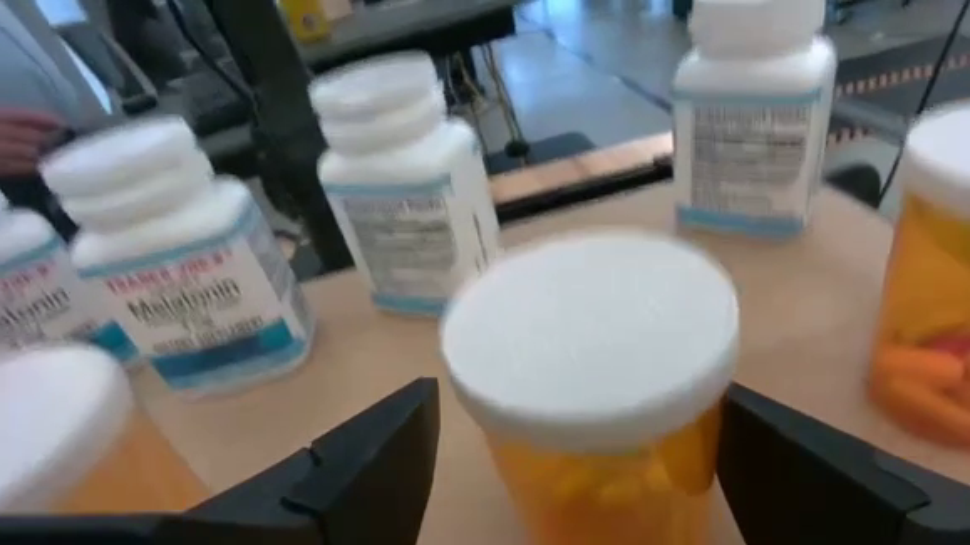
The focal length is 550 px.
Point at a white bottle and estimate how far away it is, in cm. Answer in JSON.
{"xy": [756, 74], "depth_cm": 18.2}
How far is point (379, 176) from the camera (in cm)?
17.3
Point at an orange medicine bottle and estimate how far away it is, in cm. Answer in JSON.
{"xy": [969, 368], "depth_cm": 12.1}
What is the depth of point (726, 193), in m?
0.212
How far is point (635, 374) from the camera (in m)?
0.068
